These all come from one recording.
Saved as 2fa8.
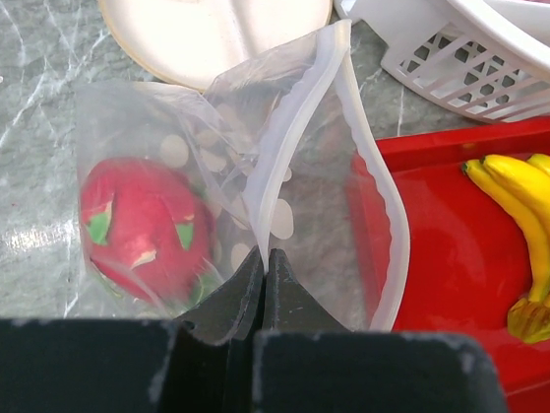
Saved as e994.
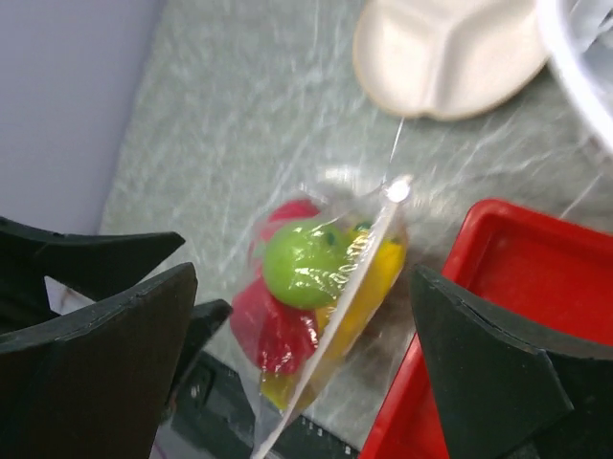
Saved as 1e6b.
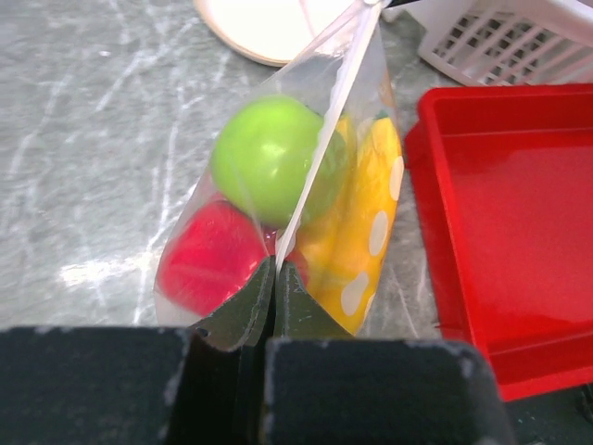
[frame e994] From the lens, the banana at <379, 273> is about thirty-two centimetres away.
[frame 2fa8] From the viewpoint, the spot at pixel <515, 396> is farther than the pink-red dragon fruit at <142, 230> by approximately thirteen centimetres.
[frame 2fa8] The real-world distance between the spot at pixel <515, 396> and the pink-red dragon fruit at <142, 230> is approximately forty-one centimetres.
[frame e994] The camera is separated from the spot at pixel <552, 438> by six centimetres.
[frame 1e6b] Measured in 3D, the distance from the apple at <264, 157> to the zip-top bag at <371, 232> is eight centimetres.
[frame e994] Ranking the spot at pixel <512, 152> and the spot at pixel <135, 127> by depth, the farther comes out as the spot at pixel <135, 127>.
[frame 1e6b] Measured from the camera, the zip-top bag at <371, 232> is twenty-two centimetres away.
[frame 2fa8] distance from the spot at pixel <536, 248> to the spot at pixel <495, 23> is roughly twenty-five centimetres
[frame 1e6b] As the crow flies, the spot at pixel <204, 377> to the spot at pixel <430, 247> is thirty-seven centimetres.
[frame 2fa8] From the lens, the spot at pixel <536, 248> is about thirty-nine centimetres away.
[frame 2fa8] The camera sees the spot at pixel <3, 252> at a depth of thirty-three centimetres.
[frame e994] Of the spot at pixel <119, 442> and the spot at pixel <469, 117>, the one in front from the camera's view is the spot at pixel <119, 442>.
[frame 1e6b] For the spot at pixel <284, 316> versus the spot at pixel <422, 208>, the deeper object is the spot at pixel <422, 208>.
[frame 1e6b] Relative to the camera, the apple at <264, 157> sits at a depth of eighteen centimetres.
